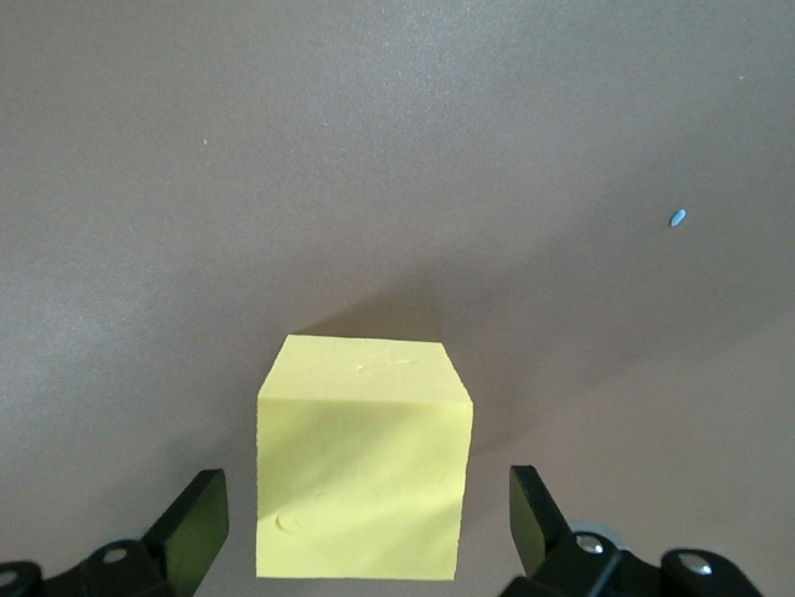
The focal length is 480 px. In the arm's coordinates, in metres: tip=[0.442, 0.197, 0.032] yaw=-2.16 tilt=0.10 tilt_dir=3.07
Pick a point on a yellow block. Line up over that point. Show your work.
Yellow block: pixel (364, 453)
Going straight down, the gripper lands at: (368, 475)
Error right in the image ≈ -0.001 m
Error up in the image ≈ 0.019 m
Image right, in the arm's axes = (cos(yaw), sin(yaw)) = (cos(-2.16), sin(-2.16)) = (-0.556, -0.831)
Image up, in the arm's axes = (-sin(yaw), cos(yaw)) = (0.831, -0.556)
Move = error right × image right + error up × image up = -0.001 × (-0.556, -0.831) + 0.019 × (0.831, -0.556) = (0.016, -0.010) m
New position = tip + move = (0.442, 0.197) + (0.016, -0.010) = (0.458, 0.187) m
Distance to move = √(0.016² + (-0.010)²) = 0.019 m
Lined up already (within 0.02 m)? 0.019 < 0.02, so yes
